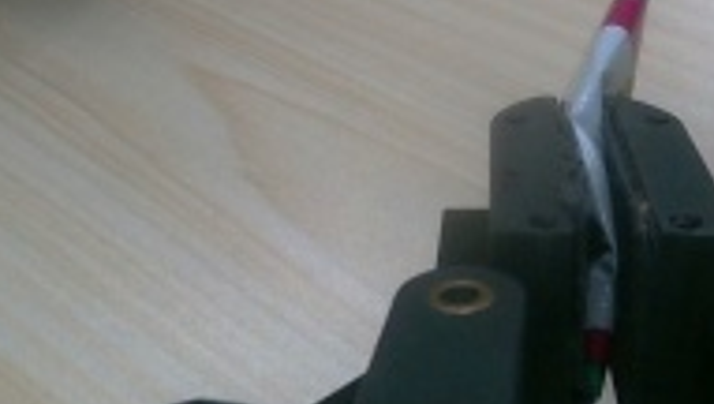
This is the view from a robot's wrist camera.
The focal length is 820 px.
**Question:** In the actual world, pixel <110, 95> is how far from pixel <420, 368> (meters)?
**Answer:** 0.151 meters

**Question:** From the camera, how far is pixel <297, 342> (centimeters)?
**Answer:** 15.6 centimeters

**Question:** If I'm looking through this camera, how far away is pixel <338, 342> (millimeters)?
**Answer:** 155 millimeters

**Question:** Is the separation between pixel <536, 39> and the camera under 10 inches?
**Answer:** yes

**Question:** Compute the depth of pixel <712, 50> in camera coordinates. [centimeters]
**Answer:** 18.0 centimeters

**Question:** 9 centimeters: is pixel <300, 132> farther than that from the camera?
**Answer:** yes

